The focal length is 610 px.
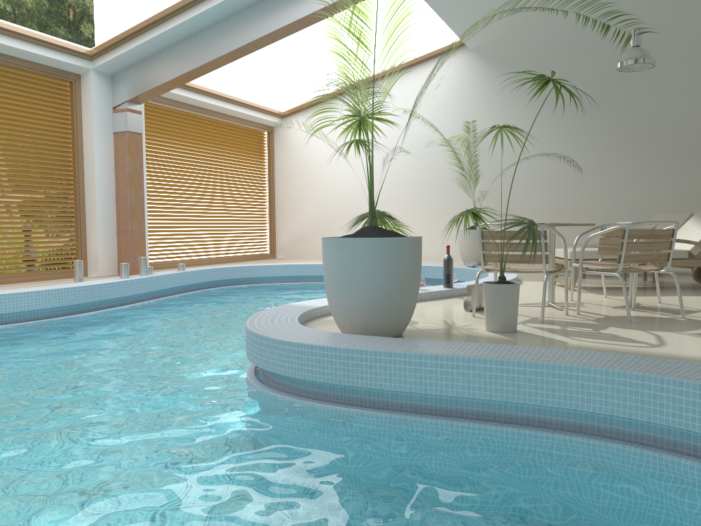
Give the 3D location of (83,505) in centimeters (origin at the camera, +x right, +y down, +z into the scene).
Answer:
(-94, 85, 214)

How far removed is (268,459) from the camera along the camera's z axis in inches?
100

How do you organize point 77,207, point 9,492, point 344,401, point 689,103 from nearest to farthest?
point 9,492, point 344,401, point 77,207, point 689,103

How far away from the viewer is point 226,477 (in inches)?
93.0

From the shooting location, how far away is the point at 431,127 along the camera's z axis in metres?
12.3

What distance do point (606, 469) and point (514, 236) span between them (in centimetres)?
163

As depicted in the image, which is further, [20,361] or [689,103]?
[689,103]

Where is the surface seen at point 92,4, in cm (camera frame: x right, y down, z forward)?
(-847, -847, 1989)

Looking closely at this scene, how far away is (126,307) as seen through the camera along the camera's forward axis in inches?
299

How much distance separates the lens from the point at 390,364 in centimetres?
310

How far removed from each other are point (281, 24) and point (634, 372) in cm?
679

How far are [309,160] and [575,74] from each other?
5.68 meters

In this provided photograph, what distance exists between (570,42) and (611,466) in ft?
34.0

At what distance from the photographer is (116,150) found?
9.27 m

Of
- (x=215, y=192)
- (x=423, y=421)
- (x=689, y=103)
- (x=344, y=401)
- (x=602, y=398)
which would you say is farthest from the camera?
(x=215, y=192)

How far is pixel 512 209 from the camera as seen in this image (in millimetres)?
11704

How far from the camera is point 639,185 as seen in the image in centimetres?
1075

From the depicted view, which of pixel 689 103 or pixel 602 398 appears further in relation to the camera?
pixel 689 103

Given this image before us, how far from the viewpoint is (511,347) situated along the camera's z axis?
3.14 metres

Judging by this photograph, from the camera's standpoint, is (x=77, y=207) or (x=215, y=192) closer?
(x=77, y=207)

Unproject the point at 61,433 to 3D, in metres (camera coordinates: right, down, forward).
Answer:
(-1.38, 0.81, 2.90)

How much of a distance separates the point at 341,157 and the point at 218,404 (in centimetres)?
1029

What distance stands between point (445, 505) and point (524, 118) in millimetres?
10492
